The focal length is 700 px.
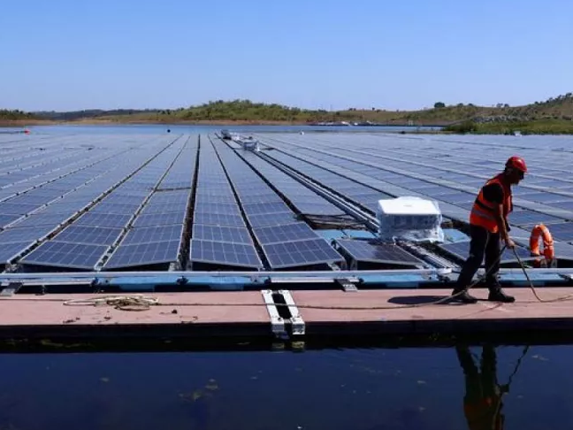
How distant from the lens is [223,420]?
6678mm

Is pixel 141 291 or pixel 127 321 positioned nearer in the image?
pixel 127 321

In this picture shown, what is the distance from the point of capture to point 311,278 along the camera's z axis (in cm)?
1077

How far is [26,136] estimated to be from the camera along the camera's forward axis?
75769 millimetres

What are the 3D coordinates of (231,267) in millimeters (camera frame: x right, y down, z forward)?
(-883, 839, 11088)

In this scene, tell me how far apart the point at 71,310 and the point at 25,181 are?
17787 mm

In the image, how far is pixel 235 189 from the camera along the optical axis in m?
22.6

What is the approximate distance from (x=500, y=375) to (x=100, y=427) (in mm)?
4382

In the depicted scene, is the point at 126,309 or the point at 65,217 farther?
the point at 65,217

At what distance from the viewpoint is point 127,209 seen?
1751 cm

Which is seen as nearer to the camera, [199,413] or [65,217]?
[199,413]

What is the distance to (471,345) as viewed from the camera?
8.73 metres

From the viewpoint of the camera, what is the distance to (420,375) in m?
7.83

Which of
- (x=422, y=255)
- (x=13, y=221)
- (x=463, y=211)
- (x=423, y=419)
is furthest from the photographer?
(x=463, y=211)

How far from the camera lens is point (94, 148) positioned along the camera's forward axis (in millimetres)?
51953

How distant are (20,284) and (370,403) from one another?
575 centimetres

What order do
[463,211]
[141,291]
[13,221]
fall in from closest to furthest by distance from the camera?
[141,291]
[13,221]
[463,211]

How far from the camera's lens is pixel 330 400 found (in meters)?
7.15

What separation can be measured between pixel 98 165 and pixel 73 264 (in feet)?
80.1

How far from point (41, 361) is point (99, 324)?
826 mm

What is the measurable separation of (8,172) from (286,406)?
25398 mm

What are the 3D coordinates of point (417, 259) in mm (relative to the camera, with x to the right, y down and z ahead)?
(2272, 775, 12170)

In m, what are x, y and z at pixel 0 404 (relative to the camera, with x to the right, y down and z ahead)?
(-2.88, 1.91, 6.91)
